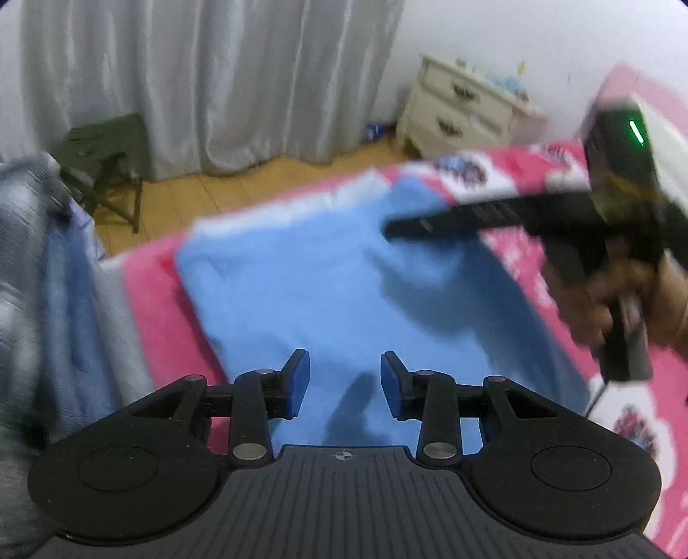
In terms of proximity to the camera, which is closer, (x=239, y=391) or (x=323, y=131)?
(x=239, y=391)

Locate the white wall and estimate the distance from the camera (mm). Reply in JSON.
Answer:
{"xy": [538, 43], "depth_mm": 1020}

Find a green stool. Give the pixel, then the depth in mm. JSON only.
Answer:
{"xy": [103, 151], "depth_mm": 719}

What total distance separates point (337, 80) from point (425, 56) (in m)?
0.455

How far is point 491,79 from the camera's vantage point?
1.081 m

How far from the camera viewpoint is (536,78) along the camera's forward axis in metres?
1.133

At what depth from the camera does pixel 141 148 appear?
897 millimetres

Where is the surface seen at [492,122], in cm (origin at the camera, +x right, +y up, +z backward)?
(59.2, 65.4, -109.1)

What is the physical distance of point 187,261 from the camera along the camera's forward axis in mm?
205

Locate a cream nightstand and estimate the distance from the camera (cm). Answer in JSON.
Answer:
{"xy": [460, 112], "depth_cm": 117.4}

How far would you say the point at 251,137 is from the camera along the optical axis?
1.132 m

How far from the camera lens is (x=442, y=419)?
0.237ft

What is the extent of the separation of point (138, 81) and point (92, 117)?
0.203m

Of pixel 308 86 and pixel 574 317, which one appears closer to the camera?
pixel 574 317

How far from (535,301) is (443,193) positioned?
190mm

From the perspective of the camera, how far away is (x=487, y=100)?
105.5 cm

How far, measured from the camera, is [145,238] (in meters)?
0.886

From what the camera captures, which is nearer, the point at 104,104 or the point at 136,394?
the point at 136,394

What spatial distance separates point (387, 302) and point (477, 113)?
4.109 ft

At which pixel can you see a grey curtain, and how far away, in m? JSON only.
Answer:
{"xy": [215, 82], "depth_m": 0.849}

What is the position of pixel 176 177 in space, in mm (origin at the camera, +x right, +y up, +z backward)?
(-652, 413, -1080)
